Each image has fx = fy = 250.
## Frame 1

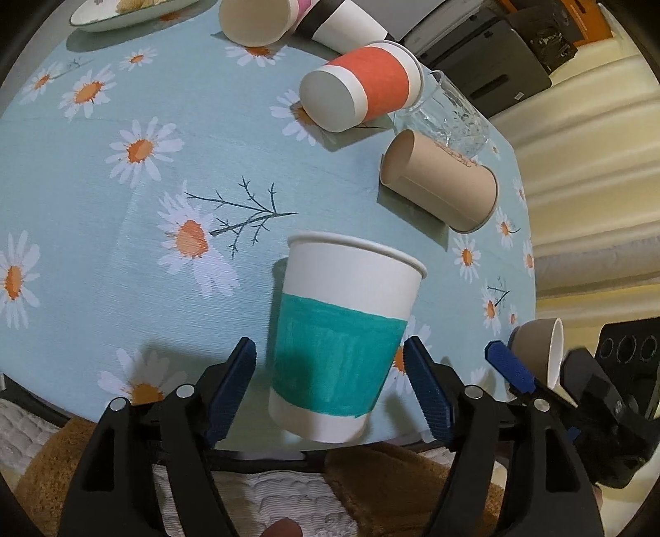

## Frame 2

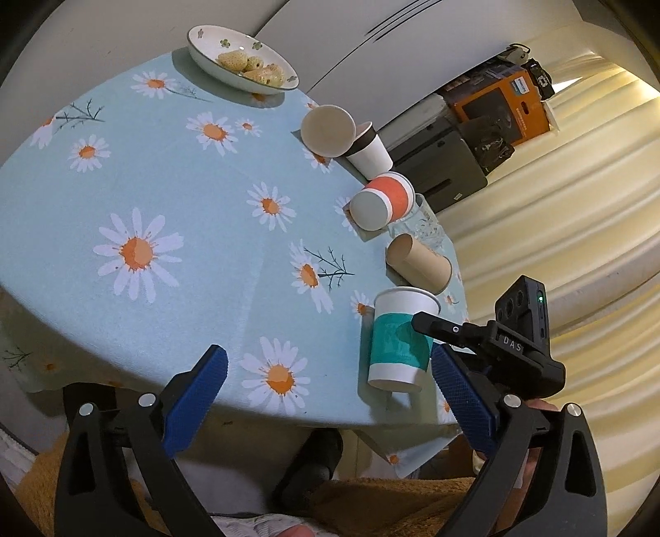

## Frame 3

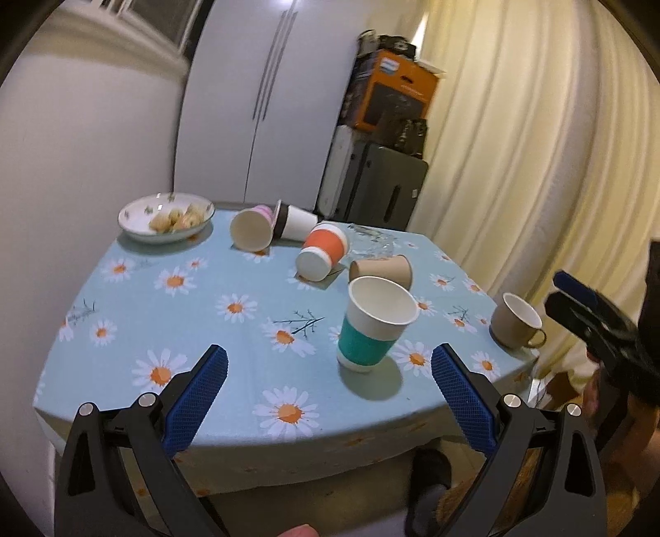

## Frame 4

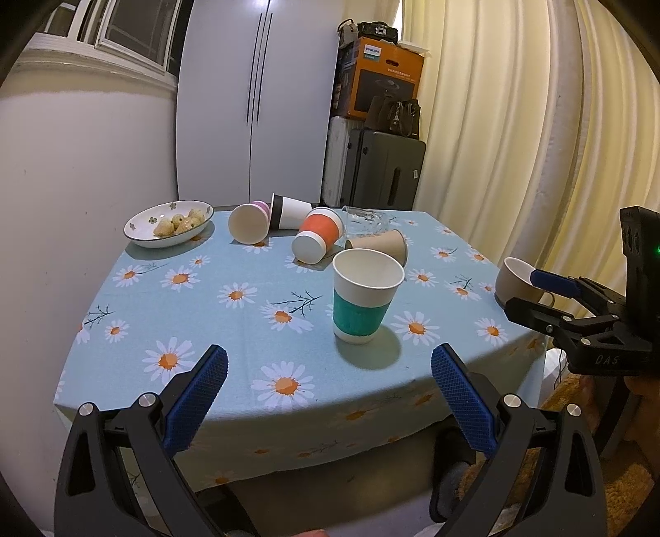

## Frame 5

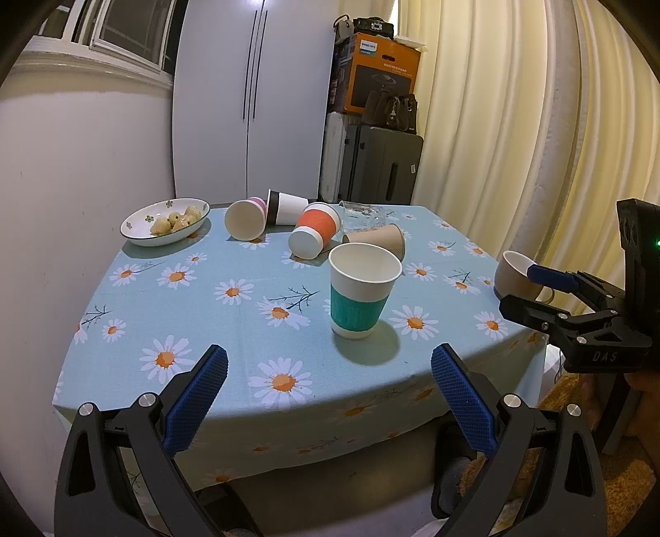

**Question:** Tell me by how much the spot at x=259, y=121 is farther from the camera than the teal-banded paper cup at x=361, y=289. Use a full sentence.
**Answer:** Relative to the camera, the spot at x=259, y=121 is deeper than the teal-banded paper cup at x=361, y=289 by 1.100 m.

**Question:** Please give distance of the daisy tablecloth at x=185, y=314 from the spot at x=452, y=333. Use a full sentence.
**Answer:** The daisy tablecloth at x=185, y=314 and the spot at x=452, y=333 are 0.346 m apart.

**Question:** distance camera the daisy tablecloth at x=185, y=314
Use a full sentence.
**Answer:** The distance between the camera and the daisy tablecloth at x=185, y=314 comes out to 0.282 m.

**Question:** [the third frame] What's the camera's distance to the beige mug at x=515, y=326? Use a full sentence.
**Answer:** The distance from the camera to the beige mug at x=515, y=326 is 0.347 m.

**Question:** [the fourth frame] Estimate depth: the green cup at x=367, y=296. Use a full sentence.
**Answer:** The camera is separated from the green cup at x=367, y=296 by 0.239 m.

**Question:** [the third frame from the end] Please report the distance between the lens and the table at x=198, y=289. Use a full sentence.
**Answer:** Seen from the camera, the table at x=198, y=289 lies at a depth of 0.316 m.

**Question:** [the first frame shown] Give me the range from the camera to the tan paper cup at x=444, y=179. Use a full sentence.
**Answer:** The tan paper cup at x=444, y=179 is at a depth of 0.165 m.

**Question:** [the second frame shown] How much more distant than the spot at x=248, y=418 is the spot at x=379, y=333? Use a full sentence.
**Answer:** Compared with the spot at x=248, y=418, the spot at x=379, y=333 is farther from the lens by 0.078 m.

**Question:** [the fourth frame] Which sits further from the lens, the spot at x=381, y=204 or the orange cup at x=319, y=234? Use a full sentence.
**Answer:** Of the pair the orange cup at x=319, y=234 and the spot at x=381, y=204, the one farther out is the spot at x=381, y=204.

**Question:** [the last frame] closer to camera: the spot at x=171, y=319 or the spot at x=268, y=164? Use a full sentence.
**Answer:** Of the spot at x=268, y=164 and the spot at x=171, y=319, the one nearer the lens is the spot at x=171, y=319.

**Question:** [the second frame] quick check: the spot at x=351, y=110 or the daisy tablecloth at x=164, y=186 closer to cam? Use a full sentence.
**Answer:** Comparing the spot at x=351, y=110 with the daisy tablecloth at x=164, y=186, the nearer to the camera is the daisy tablecloth at x=164, y=186.

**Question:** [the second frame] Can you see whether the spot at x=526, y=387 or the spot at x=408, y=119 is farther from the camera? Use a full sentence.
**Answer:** Checking the spot at x=526, y=387 against the spot at x=408, y=119, the farther from the camera turns out to be the spot at x=408, y=119.

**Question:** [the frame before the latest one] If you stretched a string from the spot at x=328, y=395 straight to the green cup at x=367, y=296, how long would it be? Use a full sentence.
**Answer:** As the crow flies, the spot at x=328, y=395 to the green cup at x=367, y=296 is 0.103 m.

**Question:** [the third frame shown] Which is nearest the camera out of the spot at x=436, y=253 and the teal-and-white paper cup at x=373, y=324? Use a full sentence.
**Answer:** Between the spot at x=436, y=253 and the teal-and-white paper cup at x=373, y=324, the one that comes first in depth is the teal-and-white paper cup at x=373, y=324.

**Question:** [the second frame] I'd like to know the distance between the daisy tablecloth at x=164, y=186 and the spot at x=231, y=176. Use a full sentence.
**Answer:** The segment joining the daisy tablecloth at x=164, y=186 and the spot at x=231, y=176 has a length of 0.068 m.

